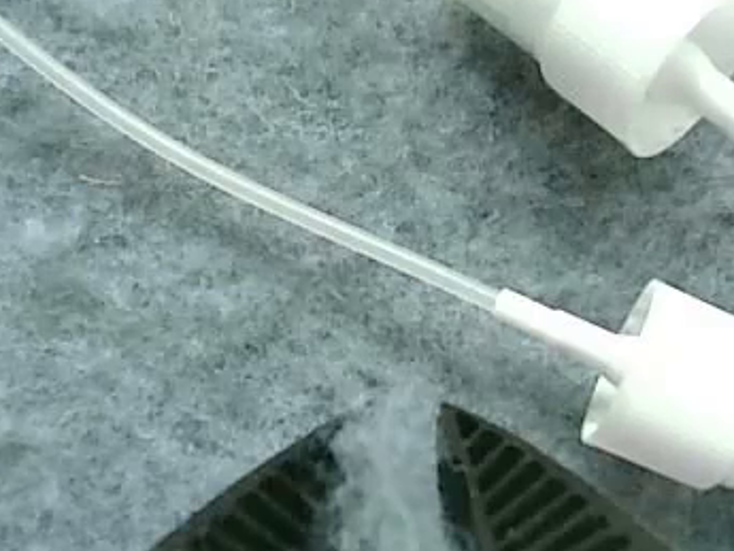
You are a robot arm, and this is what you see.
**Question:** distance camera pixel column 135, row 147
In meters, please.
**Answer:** 0.147 meters

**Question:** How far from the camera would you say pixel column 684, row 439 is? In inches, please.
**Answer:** 4.5 inches

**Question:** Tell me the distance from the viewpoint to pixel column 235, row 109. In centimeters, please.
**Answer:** 14.6 centimeters

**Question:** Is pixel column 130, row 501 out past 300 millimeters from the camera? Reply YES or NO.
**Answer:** NO

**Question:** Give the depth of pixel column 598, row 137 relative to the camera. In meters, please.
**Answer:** 0.139 meters

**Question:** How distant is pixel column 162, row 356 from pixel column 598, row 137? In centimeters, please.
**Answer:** 7.2 centimeters

